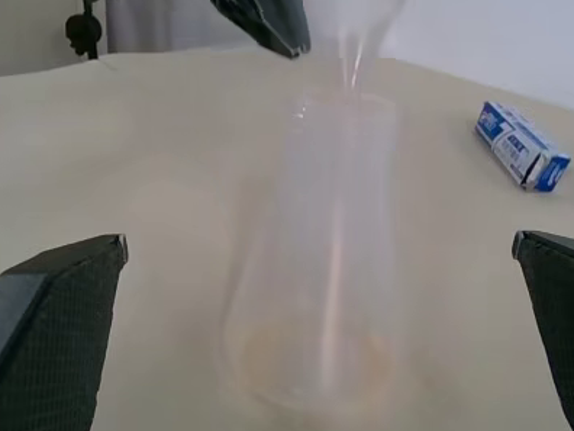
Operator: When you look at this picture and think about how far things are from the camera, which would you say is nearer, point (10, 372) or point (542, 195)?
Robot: point (10, 372)
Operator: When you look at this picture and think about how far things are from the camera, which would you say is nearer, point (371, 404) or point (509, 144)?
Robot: point (371, 404)
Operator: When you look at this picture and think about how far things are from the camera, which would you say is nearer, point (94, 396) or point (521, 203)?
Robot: point (94, 396)
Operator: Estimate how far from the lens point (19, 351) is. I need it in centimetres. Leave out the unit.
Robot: 6.3
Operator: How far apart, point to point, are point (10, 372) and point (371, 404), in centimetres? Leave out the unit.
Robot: 22.7
